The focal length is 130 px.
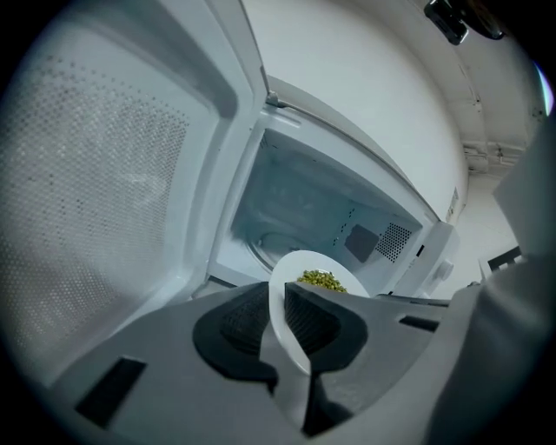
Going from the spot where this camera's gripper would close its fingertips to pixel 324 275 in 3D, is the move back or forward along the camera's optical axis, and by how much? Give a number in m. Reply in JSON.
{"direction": "forward", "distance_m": 0.037}

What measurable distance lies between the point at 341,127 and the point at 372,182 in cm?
7.2

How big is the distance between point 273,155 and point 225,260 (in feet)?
0.721

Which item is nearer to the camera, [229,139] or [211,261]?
[229,139]

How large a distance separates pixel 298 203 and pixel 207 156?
34.8 cm

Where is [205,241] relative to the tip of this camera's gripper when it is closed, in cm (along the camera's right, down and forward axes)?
(-8.2, -3.3, 1.5)

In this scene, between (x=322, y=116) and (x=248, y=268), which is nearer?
(x=322, y=116)

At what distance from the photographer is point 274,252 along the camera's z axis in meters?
0.263

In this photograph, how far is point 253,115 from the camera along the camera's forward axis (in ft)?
0.311

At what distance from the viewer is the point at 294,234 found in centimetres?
41.1

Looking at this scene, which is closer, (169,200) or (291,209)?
(169,200)

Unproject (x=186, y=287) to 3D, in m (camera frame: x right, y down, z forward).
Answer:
(-0.096, 0.070, 0.114)

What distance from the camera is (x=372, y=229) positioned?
0.272 meters

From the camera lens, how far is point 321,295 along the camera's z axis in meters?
0.075

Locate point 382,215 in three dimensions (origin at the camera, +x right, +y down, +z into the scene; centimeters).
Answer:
(24.2, -1.4, 25.3)

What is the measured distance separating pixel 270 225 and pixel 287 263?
25.6cm

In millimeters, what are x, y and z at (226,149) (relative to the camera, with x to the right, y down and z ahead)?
(-39, -54, 89)

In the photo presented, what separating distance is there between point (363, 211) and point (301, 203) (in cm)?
18.4

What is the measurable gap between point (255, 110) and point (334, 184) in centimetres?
30.1

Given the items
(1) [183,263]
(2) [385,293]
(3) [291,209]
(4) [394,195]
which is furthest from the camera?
(3) [291,209]

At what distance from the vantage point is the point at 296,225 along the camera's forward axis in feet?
1.416

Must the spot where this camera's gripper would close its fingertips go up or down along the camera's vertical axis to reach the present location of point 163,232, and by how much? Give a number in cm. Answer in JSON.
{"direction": "up", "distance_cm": 4.5}

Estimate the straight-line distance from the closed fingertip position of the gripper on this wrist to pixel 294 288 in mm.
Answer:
17

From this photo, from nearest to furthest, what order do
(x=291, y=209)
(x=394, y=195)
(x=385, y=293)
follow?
(x=394, y=195) → (x=385, y=293) → (x=291, y=209)

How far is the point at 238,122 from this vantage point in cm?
8.3

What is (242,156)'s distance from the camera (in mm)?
129

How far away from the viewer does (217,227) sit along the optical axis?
142mm
